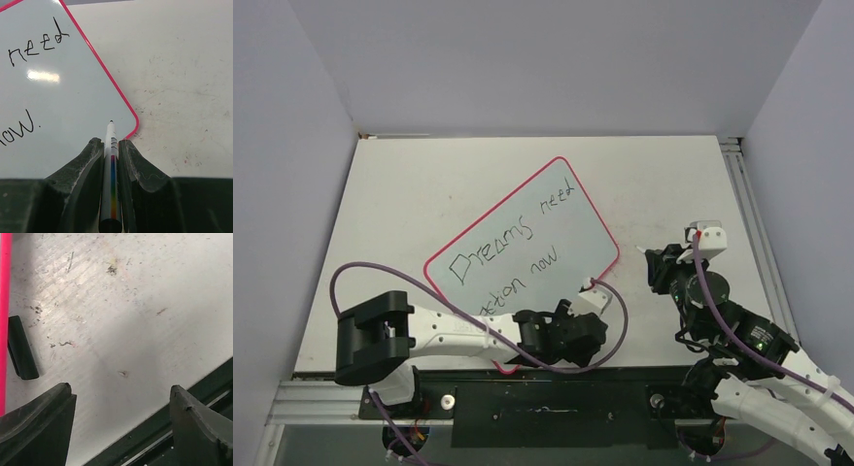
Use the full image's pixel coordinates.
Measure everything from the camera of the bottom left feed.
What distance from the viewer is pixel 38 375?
0.19 metres

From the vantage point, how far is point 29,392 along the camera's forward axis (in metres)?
0.19

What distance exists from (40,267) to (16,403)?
3.67 inches

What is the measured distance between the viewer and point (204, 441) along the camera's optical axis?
2.95 inches

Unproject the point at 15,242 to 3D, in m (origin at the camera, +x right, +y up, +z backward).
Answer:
(-0.063, 0.067, -0.177)

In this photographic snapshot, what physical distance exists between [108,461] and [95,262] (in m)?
0.14

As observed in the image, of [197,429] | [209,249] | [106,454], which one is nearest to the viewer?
[197,429]

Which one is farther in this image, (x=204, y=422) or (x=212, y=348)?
(x=212, y=348)

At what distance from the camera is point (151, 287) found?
0.604 feet

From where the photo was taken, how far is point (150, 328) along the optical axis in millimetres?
189

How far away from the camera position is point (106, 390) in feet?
0.64

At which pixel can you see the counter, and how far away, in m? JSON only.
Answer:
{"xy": [147, 285], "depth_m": 0.184}

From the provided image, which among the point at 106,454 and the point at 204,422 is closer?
the point at 204,422

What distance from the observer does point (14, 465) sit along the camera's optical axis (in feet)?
0.25

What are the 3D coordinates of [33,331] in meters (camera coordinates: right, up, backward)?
(-0.055, 0.012, -0.186)

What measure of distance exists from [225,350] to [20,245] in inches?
6.03

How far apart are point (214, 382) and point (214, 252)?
0.295 feet

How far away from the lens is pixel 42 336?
0.612ft
